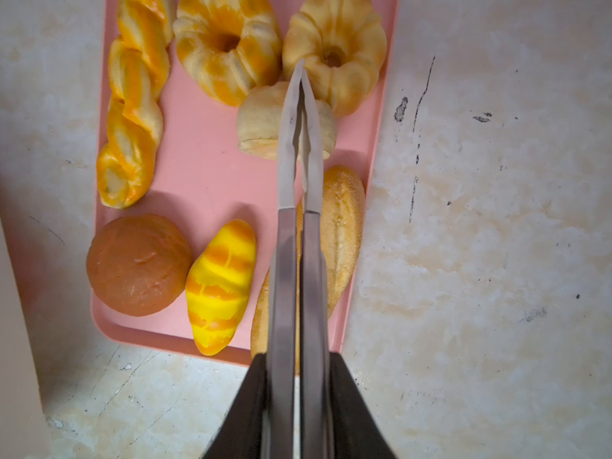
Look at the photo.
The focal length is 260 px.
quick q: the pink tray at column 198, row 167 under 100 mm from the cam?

nope

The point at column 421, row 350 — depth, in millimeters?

277 mm or so.

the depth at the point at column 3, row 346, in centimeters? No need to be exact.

Roughly 20 cm.

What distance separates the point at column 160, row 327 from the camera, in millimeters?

Looks like 274 mm.

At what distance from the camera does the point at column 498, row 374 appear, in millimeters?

It's roughly 279 mm from the lens.

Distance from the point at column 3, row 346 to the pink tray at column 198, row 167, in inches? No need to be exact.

~8 in

